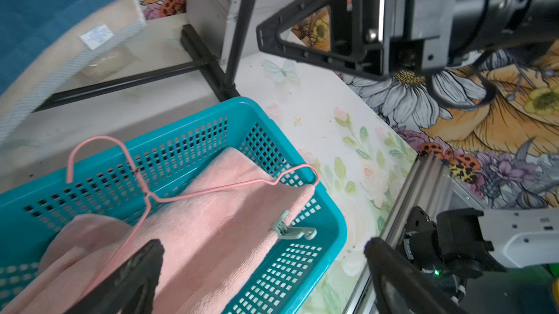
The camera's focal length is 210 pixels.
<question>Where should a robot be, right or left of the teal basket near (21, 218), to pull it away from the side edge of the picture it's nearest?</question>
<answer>right</answer>
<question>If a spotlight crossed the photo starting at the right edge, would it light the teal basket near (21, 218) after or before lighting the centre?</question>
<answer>after</answer>
